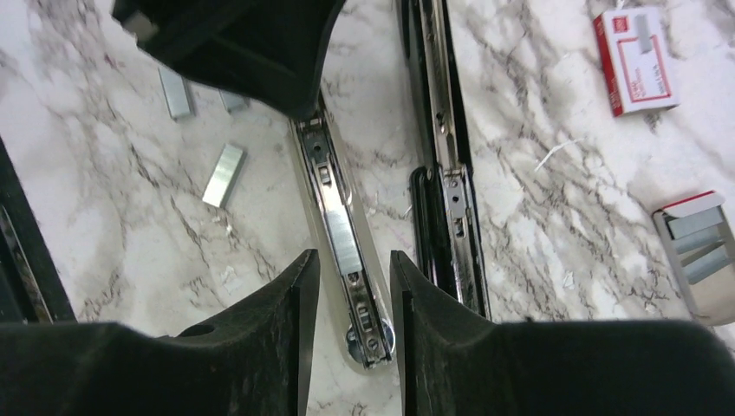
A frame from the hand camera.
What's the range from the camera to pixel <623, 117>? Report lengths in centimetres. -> approx. 24.7 centimetres
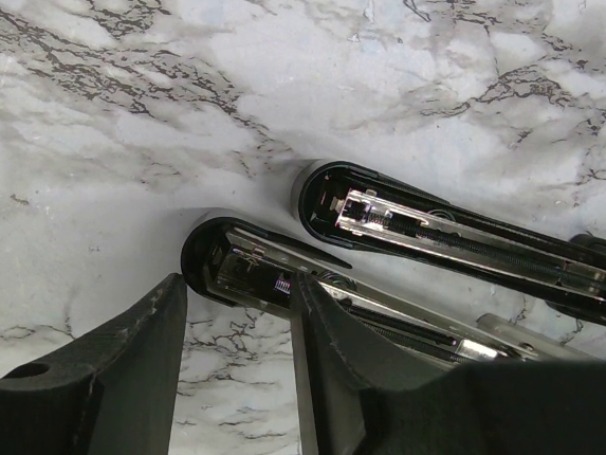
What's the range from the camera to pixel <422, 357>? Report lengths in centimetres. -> approx. 18.3 centimetres
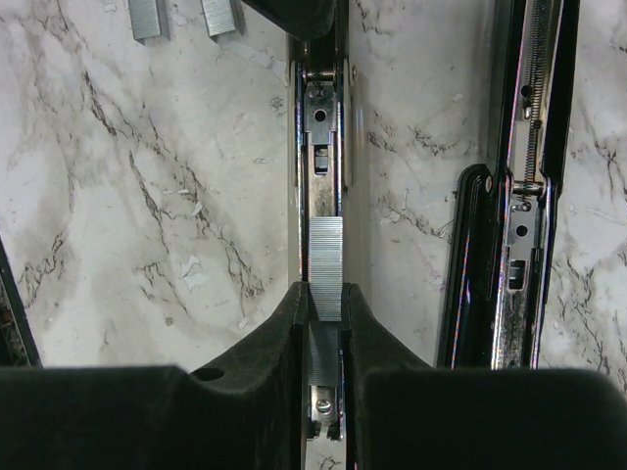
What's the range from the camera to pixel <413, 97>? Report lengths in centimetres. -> approx. 17.2 centimetres
